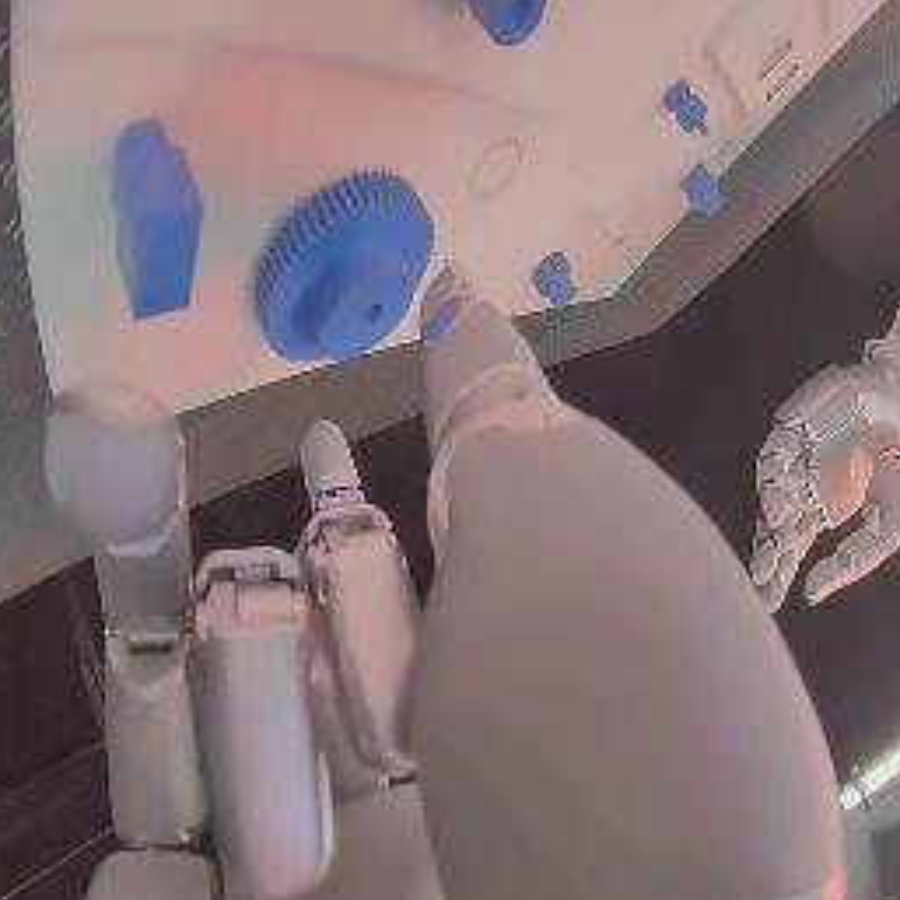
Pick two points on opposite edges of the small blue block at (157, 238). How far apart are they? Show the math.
Actual span ≈ 3.0 cm
Edge pixels: (157, 120), (157, 313)
Apparent span = 313 − 120 = 193 px
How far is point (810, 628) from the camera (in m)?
0.903
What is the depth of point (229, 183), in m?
0.093
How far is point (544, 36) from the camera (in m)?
0.102
